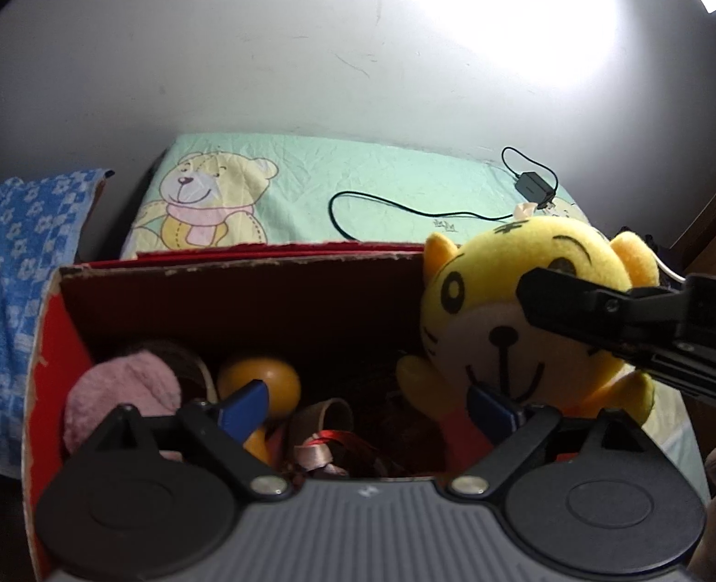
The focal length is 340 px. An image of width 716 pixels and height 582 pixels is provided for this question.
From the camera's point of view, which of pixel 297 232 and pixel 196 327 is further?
pixel 297 232

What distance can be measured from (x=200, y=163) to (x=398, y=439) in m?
0.42

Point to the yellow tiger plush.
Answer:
(521, 327)

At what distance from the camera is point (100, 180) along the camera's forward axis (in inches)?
14.56

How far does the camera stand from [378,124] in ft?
1.72

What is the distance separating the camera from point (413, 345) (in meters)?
0.27

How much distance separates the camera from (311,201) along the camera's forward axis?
0.41 metres

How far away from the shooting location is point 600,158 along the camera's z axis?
24.76 inches

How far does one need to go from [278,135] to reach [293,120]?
0.113ft

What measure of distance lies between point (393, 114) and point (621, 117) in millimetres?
547

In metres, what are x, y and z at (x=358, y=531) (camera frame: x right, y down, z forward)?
(0.000, 0.039, 0.047)

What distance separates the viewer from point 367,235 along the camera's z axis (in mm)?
396

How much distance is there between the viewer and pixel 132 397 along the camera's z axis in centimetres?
12.0

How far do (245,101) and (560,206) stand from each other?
612 millimetres

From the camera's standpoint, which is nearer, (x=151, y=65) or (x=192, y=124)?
(x=151, y=65)

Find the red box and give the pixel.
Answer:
[41, 345]

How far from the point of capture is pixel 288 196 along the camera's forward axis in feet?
1.33

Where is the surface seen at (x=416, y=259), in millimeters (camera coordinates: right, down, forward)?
(33, -18, 195)

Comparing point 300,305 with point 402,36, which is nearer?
point 300,305
